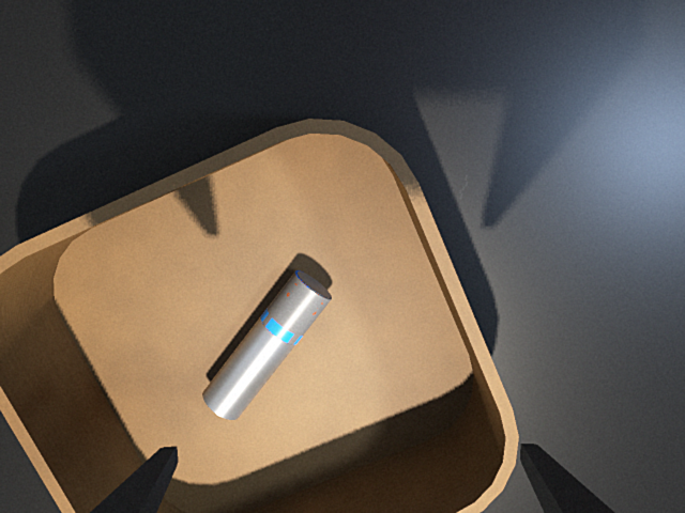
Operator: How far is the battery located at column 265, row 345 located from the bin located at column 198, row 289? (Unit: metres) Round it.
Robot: It comes to 0.04 m.
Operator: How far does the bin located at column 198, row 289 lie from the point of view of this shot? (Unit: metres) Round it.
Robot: Somewhere near 0.26 m.
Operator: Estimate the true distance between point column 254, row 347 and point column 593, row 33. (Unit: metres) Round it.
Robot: I'd say 0.18 m.
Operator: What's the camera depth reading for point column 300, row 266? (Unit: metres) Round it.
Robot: Point column 300, row 266 sits about 0.26 m away.
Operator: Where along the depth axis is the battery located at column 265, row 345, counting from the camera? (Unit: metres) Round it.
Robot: Around 0.25 m.
